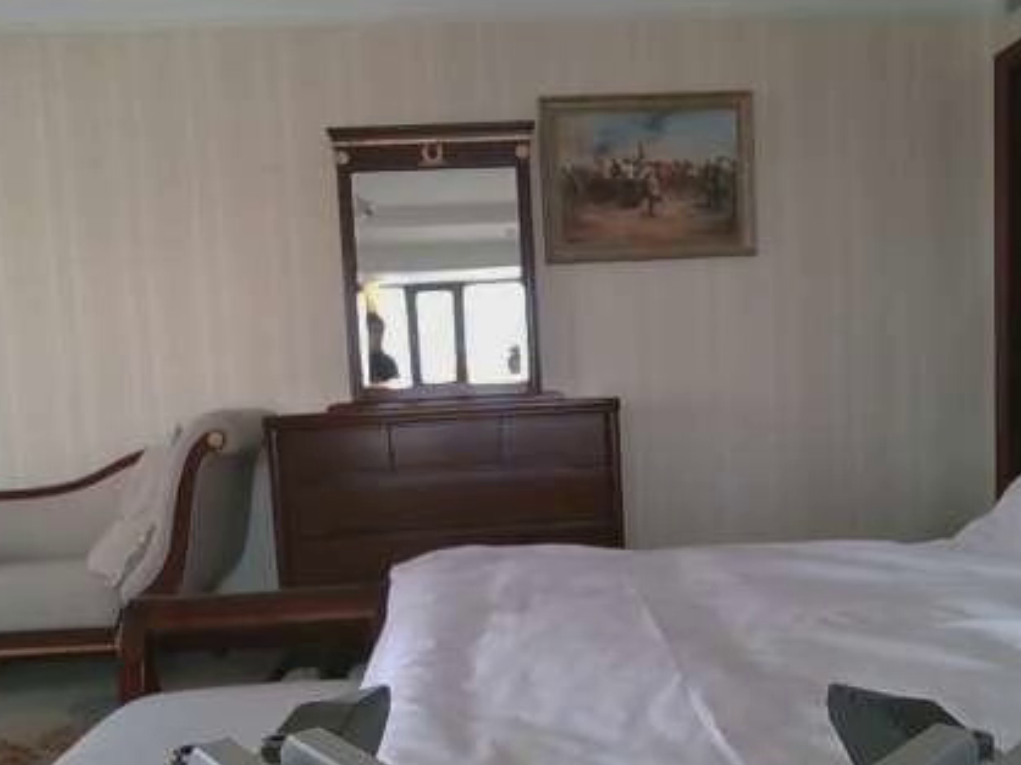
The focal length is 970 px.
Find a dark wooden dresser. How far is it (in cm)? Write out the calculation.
Pixel: (377, 485)
Edge pixels: (275, 499), (619, 480)
Span in the image = √((619 − 275)² + (499 − 480)²) = 345 px
Physical span ≈ 113.3 cm
Distance from the camera = focal length × physical span / span in the image = 970 × 113.3 / 345 = 318.6 cm
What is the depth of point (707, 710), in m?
0.87
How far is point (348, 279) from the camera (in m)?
3.50
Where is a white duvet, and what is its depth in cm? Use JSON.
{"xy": [550, 666], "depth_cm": 104.0}
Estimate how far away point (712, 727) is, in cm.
82.6
